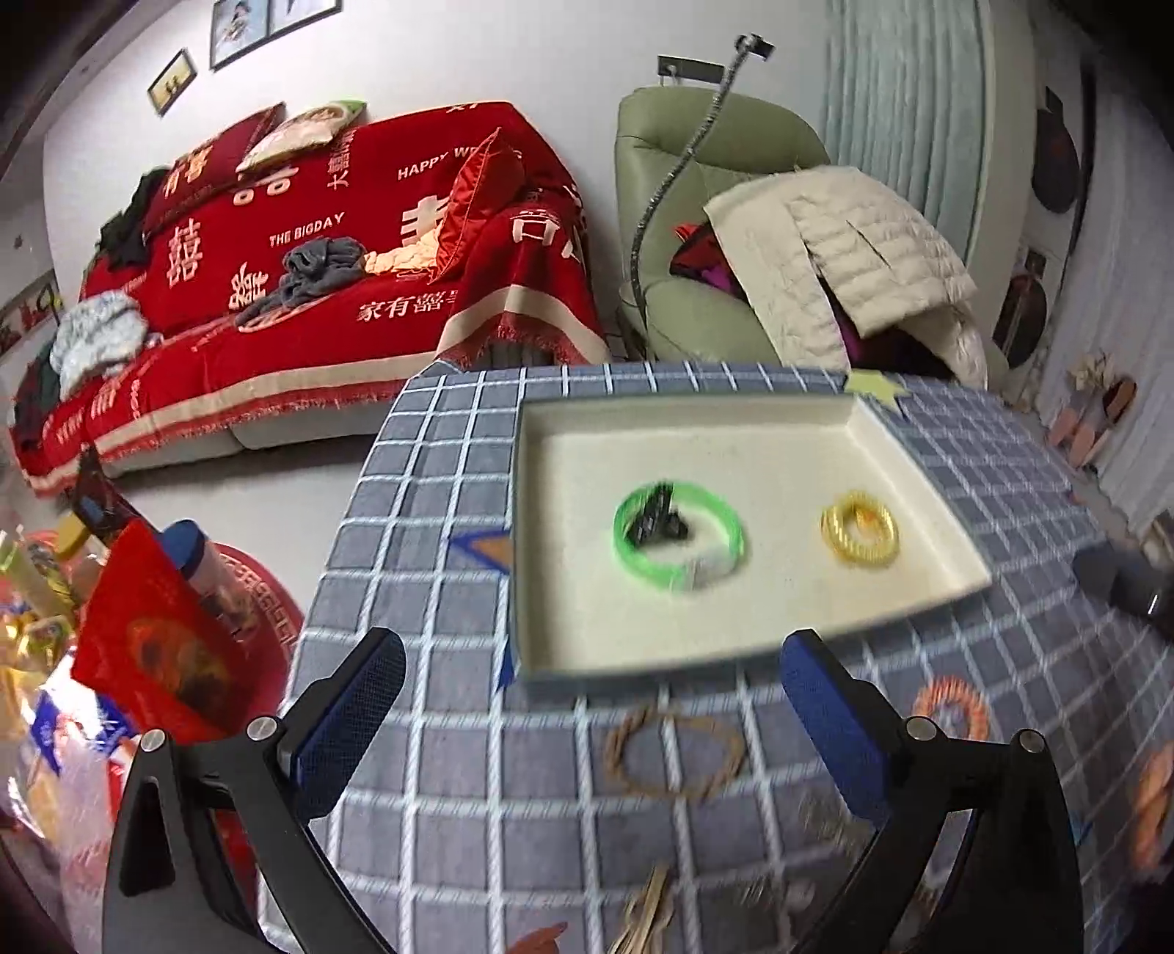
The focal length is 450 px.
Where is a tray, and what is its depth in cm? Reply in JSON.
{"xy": [776, 455], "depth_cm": 32.6}
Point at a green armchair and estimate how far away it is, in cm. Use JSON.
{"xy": [695, 323], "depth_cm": 66.7}
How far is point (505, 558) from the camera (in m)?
0.26
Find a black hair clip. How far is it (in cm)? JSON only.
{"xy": [658, 525], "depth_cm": 25.5}
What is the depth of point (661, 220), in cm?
96.4
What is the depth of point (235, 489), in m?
1.08
